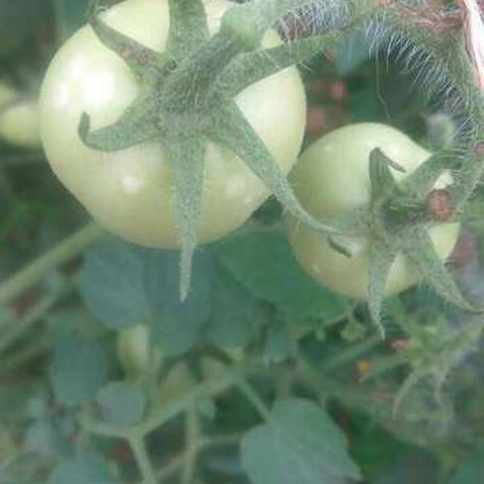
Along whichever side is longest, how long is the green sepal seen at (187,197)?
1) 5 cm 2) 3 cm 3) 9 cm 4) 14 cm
2

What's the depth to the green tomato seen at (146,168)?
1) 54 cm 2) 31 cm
2

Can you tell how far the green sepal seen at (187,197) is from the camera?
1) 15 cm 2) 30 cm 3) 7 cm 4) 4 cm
2

